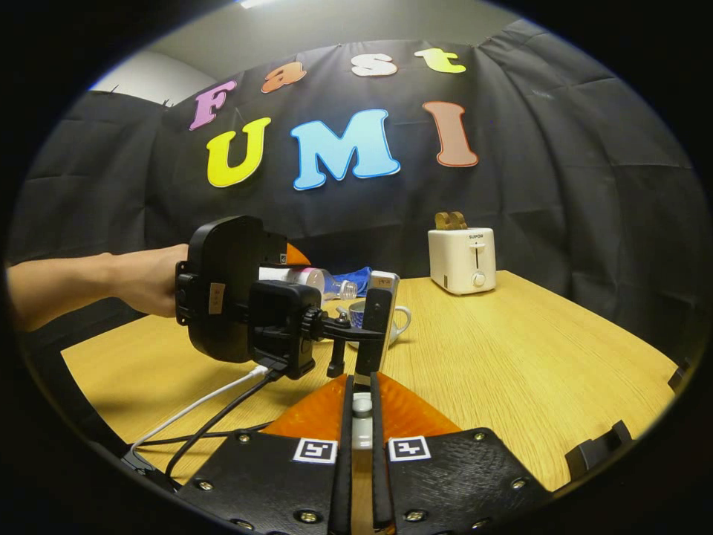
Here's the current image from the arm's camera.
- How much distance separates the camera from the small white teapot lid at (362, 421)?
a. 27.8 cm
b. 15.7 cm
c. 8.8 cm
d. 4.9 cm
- c. 8.8 cm
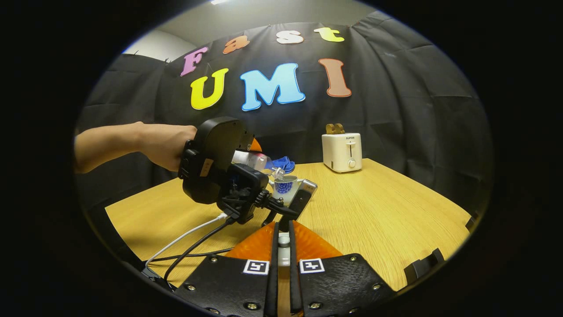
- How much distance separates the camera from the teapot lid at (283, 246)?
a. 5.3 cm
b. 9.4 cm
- b. 9.4 cm
